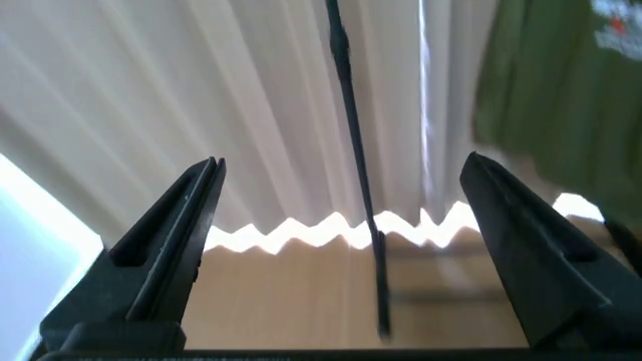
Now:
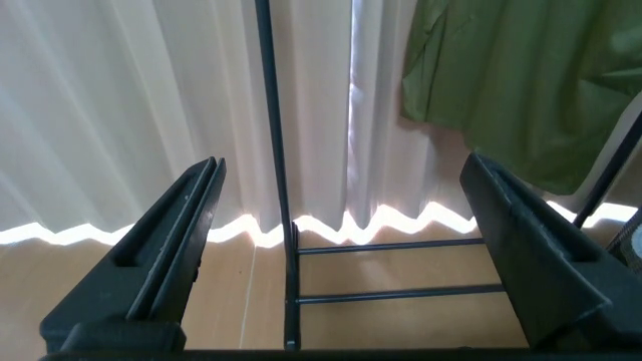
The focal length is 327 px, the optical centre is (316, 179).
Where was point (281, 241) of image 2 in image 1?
[370, 242]
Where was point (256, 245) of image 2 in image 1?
[350, 246]
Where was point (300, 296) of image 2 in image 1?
[389, 294]
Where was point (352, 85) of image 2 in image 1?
[426, 120]
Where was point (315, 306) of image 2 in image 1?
[402, 304]
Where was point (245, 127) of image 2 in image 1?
[334, 159]
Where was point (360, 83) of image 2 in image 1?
[432, 116]
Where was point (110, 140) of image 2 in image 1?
[231, 176]
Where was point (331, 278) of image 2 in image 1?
[415, 277]
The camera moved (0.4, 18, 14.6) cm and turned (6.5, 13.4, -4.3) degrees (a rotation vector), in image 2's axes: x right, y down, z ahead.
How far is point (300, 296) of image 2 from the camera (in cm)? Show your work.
Same point in image 1: (389, 294)
Lens distortion: small
Corrected for the turn = (389, 294) rotated by (-6.5, -13.4, 4.3) degrees = (303, 337)
Disparity in y = 337 − 296 = 41 px
Pixels from centre = 337 − 179 = 158 px
Depth = (focal length × move down − pixels from centre × move ahead) ÷ disparity = (327 × 18 − 158 × 14.6) ÷ 41 = (5886 − 2306.8) ÷ 41 = 3579.2 ÷ 41 = 87.3 cm
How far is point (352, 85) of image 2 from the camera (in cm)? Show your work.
Same point in image 1: (426, 120)
Lens distortion: small
Corrected for the turn = (426, 120) rotated by (-6.5, -13.4, 4.3) degrees = (347, 165)
Disparity in y = 165 − 85 = 80 px
Pixels from centre = 165 − 179 = -14 px
Depth = (focal length × move down − pixels from centre × move ahead) ÷ disparity = (327 × 18 − (-14) × 14.6) ÷ 80 = (5886 − (-204.4)) ÷ 80 = 6090.4 ÷ 80 = 76.1 cm
